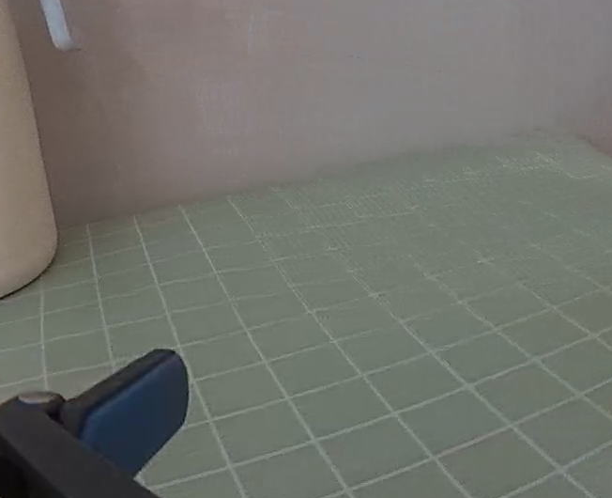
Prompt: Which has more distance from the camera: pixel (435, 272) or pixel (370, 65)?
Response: Pixel (370, 65)

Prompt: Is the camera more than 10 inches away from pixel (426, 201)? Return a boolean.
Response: True

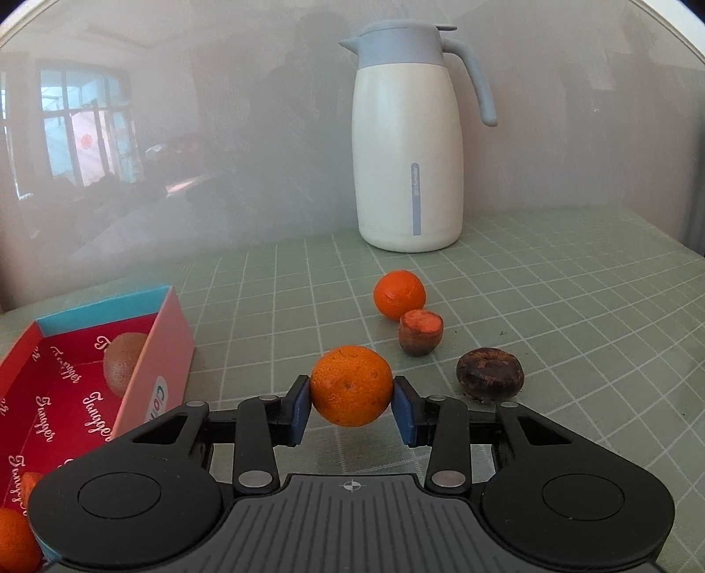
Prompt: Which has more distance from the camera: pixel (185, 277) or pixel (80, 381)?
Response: Pixel (185, 277)

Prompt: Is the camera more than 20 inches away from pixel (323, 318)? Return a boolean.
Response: False

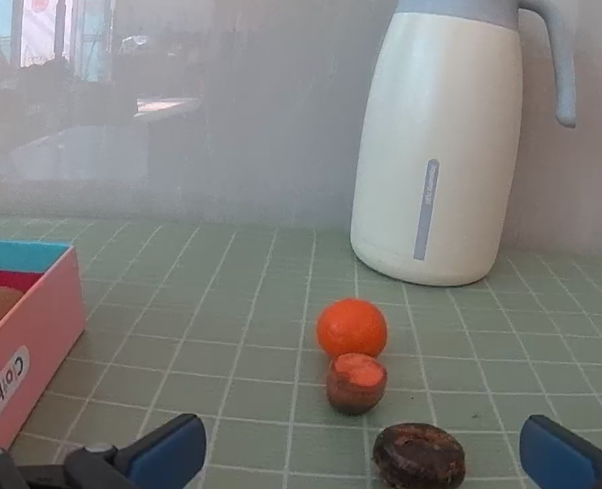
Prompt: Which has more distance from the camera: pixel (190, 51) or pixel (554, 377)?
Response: Pixel (190, 51)

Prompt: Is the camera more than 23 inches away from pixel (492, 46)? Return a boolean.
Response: False

